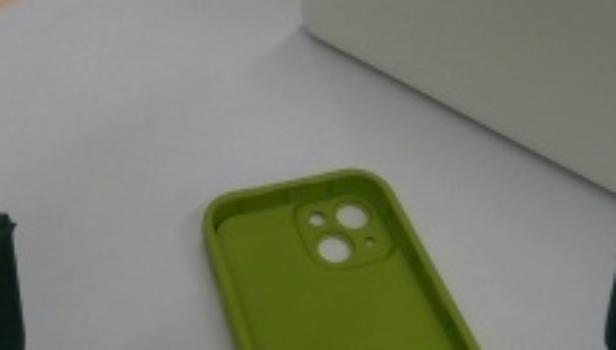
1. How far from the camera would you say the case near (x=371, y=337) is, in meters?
0.213m.
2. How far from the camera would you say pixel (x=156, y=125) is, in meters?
0.271m.
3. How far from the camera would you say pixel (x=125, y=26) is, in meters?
0.316m.
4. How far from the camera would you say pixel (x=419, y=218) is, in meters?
0.254m.
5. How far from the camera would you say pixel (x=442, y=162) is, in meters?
0.276m.
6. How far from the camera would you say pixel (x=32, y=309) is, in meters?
0.206m.
